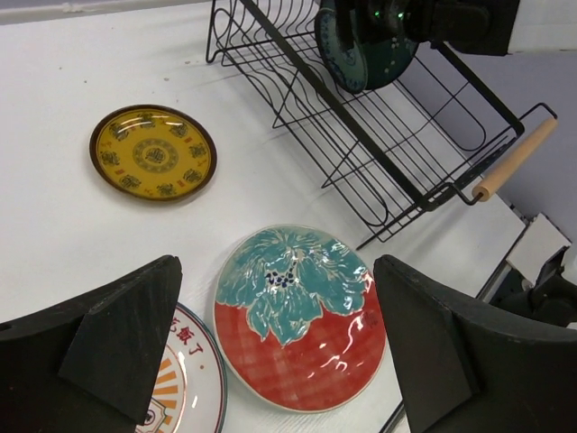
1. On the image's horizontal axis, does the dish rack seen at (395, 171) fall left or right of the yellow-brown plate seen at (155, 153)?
right
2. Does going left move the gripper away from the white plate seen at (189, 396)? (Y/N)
N
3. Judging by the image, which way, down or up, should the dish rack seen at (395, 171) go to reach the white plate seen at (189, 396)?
down
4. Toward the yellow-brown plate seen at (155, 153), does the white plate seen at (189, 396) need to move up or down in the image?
up
